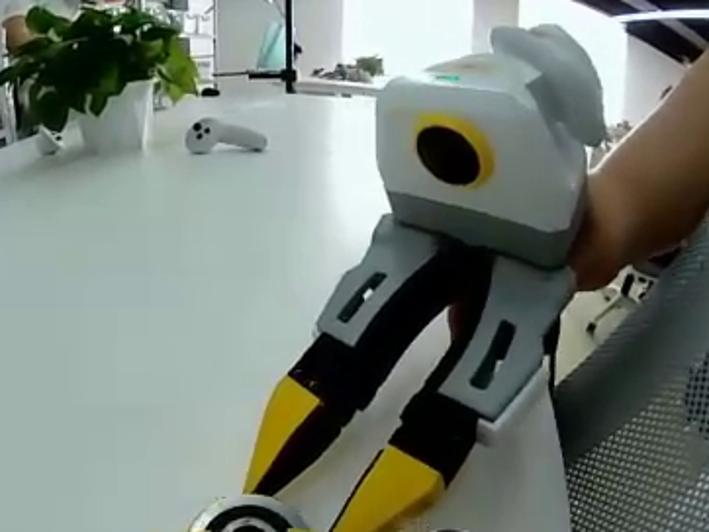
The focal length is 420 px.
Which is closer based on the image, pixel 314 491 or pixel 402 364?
pixel 314 491

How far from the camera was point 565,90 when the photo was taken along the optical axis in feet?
0.383

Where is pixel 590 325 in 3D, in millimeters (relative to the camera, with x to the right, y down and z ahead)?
(1236, 236, 1885)

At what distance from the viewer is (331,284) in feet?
0.946

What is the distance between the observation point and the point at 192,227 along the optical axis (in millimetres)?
351

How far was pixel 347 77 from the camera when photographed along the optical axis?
3810 millimetres

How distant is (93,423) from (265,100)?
4.576 ft

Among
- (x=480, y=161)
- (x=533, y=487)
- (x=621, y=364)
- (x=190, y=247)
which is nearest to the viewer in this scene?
(x=480, y=161)

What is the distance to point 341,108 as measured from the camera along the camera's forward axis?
1285 mm

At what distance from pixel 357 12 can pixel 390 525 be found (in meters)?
5.332

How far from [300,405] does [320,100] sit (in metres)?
1.477

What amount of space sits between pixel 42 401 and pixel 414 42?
5.259 m

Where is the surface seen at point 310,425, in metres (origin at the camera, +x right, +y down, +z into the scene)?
(-0.015, 0.056, 0.139)

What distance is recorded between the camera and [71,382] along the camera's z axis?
17.2cm

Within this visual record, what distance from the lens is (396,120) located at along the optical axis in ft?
0.435

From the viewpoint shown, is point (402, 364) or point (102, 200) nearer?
point (402, 364)

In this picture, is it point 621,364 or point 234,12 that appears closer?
point 621,364

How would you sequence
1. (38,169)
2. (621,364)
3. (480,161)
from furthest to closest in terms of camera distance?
(38,169) > (621,364) > (480,161)

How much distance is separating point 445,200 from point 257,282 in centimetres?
16.9

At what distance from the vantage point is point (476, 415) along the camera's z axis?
121mm

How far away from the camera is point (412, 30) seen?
4442mm

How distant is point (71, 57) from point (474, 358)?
713 mm

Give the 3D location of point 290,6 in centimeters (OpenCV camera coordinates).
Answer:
(-22.2, -126.0, 169.5)
